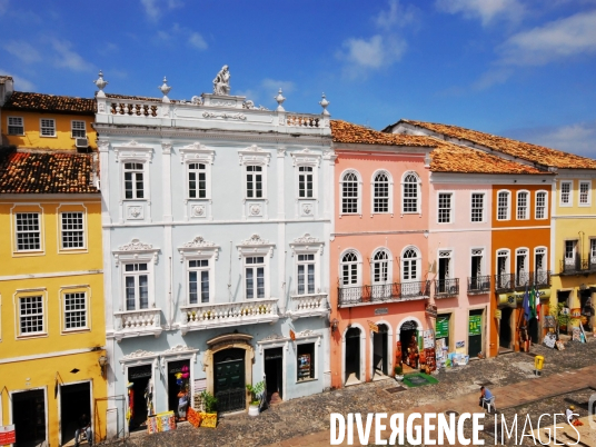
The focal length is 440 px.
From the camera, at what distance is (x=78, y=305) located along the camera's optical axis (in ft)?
58.6

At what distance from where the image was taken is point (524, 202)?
92.2ft

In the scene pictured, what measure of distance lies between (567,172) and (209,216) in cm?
2404

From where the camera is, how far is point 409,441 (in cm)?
1800

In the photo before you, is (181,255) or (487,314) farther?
(487,314)

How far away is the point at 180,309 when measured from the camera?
63.1 feet

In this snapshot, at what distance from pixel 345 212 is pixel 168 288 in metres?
9.59

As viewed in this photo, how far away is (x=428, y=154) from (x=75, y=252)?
18.7 metres

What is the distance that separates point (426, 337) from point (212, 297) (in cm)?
1271

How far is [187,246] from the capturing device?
1940cm

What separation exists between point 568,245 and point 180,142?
2652cm

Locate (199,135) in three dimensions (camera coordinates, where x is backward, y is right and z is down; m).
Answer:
(-19.46, -4.43, -3.97)

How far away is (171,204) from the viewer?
62.7 feet

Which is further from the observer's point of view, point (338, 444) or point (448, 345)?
point (448, 345)

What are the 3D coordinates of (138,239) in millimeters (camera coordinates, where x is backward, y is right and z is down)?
(-18639, -6901, 695)

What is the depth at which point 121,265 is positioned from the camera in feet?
60.6

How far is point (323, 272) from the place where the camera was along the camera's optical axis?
73.3 feet

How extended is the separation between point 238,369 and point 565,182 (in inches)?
966

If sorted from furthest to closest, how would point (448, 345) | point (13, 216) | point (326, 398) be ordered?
point (448, 345)
point (326, 398)
point (13, 216)

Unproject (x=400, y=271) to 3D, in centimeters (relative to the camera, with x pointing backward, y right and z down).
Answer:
(-2438, 570, 268)

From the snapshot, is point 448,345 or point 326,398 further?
point 448,345

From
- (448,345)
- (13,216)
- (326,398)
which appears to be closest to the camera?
(13,216)

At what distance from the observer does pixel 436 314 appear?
24.5m
